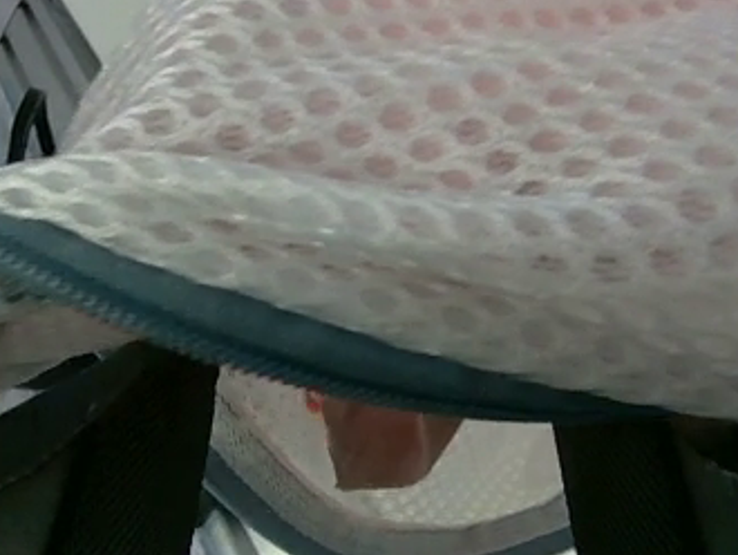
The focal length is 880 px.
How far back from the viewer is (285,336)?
2.90 inches

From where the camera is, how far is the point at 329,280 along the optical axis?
0.074 meters

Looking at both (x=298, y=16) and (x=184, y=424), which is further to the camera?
(x=184, y=424)

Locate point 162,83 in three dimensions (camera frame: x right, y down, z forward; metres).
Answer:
(-0.019, -0.018, 0.079)

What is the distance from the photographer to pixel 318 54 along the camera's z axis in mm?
81

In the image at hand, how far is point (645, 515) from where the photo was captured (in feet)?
0.298

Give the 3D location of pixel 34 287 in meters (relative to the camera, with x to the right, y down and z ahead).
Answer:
(-0.027, 0.001, 0.073)

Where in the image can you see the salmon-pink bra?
(388,439)

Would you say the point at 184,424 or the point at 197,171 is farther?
the point at 184,424

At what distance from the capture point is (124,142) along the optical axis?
7.5 centimetres

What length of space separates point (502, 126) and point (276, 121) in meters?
0.020

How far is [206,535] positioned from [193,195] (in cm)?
30.7

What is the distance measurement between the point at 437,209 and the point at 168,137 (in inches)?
0.95

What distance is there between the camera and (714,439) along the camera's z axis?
86mm

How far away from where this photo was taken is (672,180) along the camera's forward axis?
0.245 feet

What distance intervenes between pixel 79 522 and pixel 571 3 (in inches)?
2.66

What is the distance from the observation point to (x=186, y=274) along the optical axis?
2.81 inches
